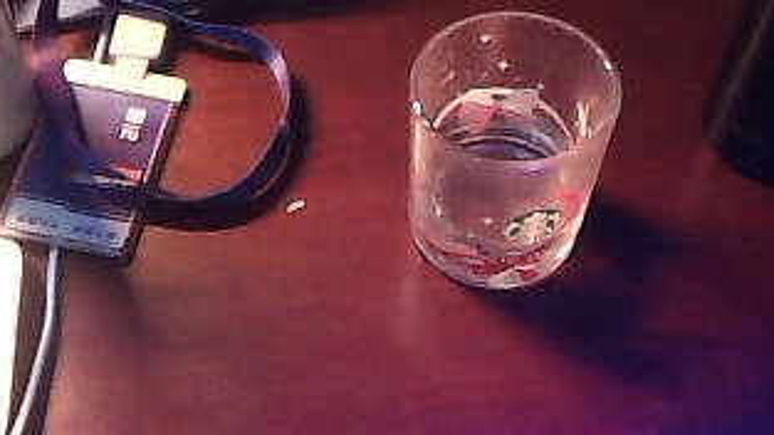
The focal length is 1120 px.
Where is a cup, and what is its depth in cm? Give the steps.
Location: (513, 87)
Edges: (511, 288), (517, 14)
Size in pixels = √((517 - 511)² + (288 - 14)²) = 274 px
Real size ≈ 11.4 cm
Depth = focal length × real size / size in pixels = 1120 × 11.4 / 274 = 46.6 cm
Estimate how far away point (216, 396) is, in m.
0.453
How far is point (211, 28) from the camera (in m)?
0.552
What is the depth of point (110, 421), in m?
0.448
